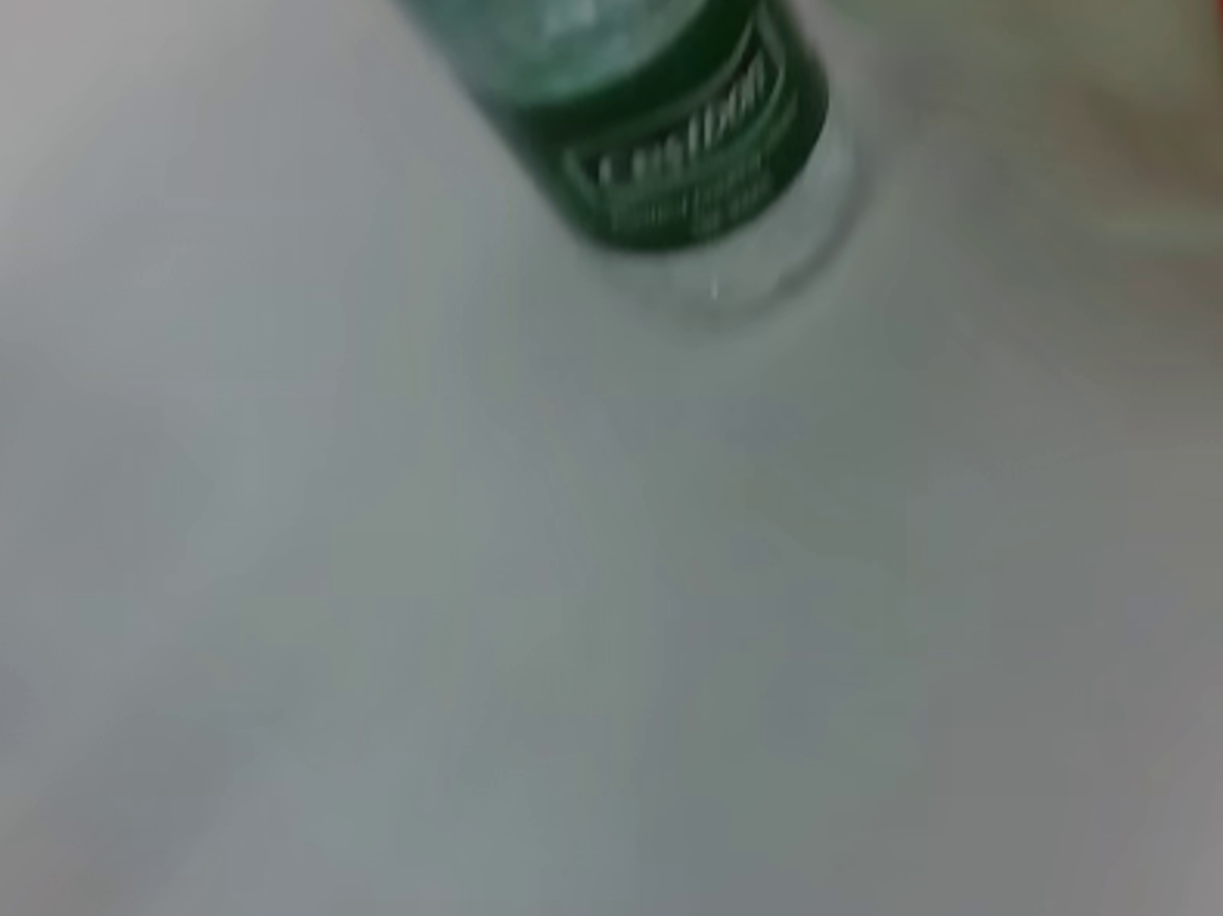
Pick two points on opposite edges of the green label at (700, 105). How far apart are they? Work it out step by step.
Real size ≈ 5.2 cm
Opposite edges: (560, 205), (801, 34)
Size in the image = √((801 − 560)² + (205 − 34)²) = 296 px
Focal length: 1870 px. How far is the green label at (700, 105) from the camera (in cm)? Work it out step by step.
Distance = focal length × real size / size in the image = 1870 × 5.2 / 296 = 32.9 cm
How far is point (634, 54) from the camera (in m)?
0.308
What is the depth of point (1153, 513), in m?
0.331
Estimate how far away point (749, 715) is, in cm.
34.5
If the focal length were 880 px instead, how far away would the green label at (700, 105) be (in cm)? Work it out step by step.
Distance = focal length × real size / size in the image = 880 × 5.2 / 296 = 15.5 cm
